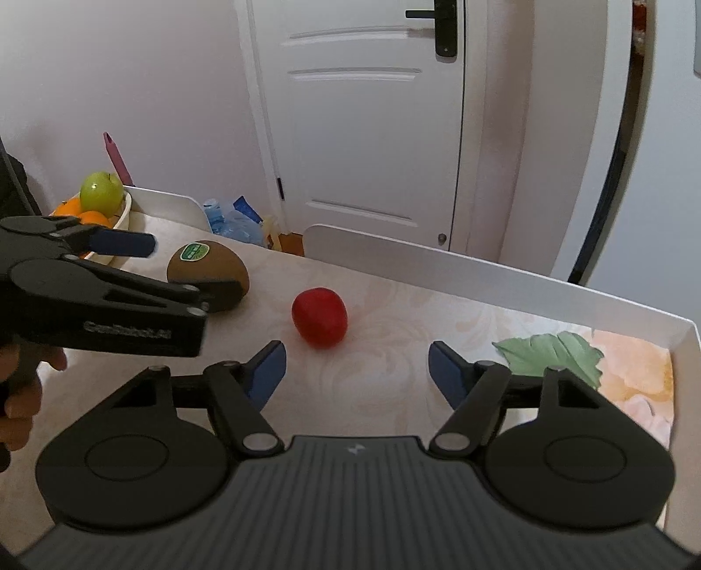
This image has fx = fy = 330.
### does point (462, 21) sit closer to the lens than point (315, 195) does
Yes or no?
yes

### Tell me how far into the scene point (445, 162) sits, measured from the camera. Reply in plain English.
The camera sees point (445, 162) at a depth of 98.1 cm.

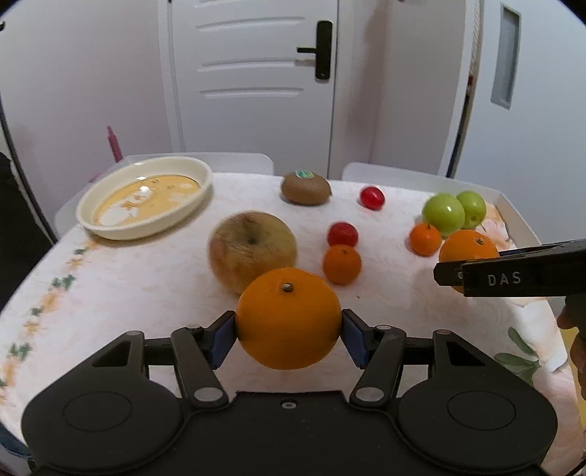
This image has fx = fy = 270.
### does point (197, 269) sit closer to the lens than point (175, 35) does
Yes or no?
yes

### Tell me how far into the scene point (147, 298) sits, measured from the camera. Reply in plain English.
The camera sees point (147, 298) at a depth of 22.3 cm.

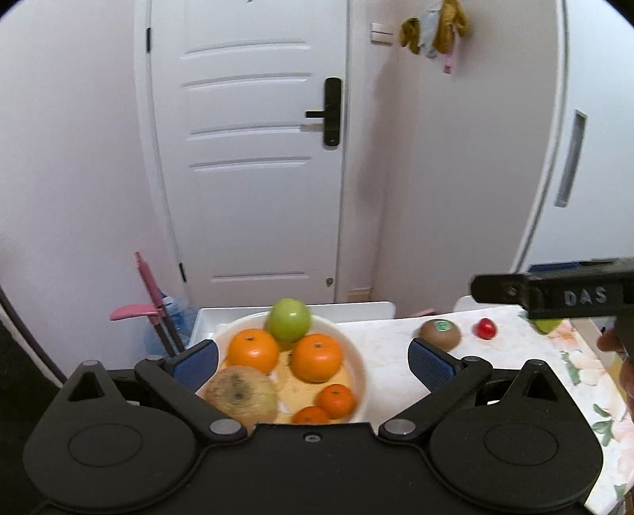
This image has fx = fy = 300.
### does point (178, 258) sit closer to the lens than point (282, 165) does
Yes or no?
no

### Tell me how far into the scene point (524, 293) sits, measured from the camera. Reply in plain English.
The camera sees point (524, 293) at a depth of 13.2 cm.

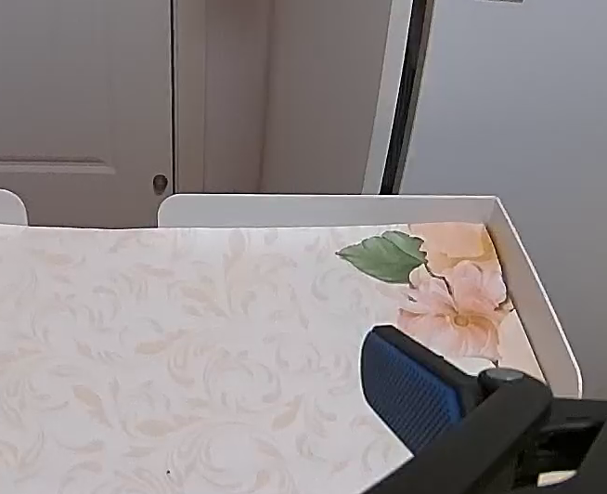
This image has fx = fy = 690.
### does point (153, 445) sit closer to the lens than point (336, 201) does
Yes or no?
yes

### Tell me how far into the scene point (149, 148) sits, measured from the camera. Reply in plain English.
The camera sees point (149, 148) at a depth of 145.3 cm.

